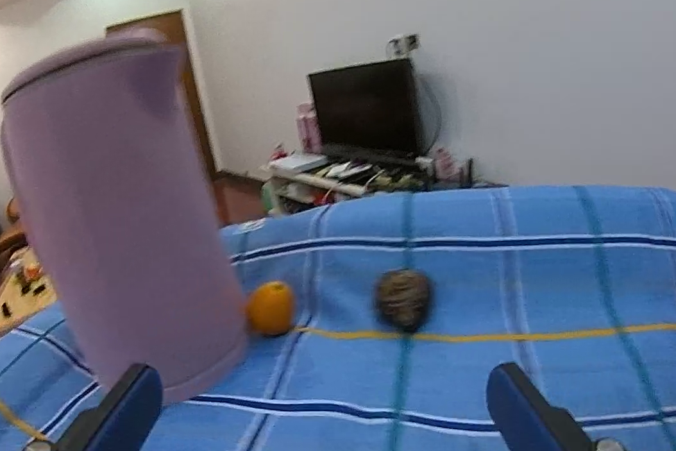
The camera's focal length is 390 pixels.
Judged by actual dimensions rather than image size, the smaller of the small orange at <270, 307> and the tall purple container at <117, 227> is the small orange.
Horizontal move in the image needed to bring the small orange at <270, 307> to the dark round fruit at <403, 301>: right.
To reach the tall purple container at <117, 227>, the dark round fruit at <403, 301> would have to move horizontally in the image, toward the left.
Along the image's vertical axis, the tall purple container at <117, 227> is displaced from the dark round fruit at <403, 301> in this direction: up.
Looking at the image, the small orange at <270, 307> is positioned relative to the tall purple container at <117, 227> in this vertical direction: down.
